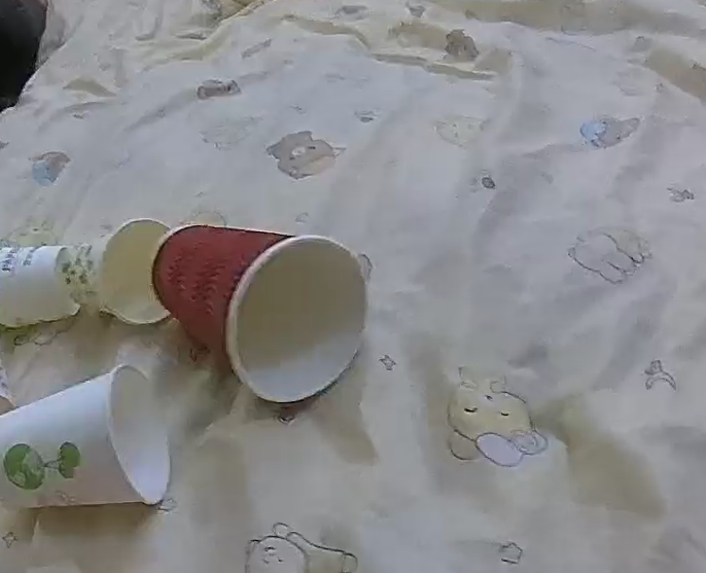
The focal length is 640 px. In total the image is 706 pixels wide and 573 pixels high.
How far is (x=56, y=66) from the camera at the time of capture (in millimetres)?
872

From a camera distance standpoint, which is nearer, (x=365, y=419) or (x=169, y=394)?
(x=365, y=419)

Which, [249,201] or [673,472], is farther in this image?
[249,201]

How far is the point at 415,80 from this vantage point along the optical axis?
61.9 cm

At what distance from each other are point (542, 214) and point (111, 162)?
40.2 centimetres

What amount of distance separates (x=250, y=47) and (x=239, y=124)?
0.927 feet

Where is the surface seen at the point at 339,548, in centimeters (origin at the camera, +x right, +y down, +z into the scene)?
(-0.4, 11.4, 26.3)

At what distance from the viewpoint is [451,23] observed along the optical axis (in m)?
0.742

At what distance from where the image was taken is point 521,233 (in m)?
0.390

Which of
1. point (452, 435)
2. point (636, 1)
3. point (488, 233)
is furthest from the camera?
point (636, 1)

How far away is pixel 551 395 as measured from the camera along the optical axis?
30.7cm

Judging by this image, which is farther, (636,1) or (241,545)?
(636,1)

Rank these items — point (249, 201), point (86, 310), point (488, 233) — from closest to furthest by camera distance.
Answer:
point (488, 233) → point (86, 310) → point (249, 201)

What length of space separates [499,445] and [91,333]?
0.284m

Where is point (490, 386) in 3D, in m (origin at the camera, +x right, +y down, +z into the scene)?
(0.071, 0.048, 0.318)

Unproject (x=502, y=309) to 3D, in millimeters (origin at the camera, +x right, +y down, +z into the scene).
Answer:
(84, 10, 351)

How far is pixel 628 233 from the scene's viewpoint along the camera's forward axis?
1.239 ft

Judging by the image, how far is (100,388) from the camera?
10.83 inches

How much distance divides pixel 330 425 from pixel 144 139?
0.415 metres

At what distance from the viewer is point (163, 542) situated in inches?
10.83

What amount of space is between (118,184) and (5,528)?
0.344 meters

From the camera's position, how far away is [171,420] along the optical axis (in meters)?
0.338

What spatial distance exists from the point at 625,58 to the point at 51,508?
64.0 centimetres
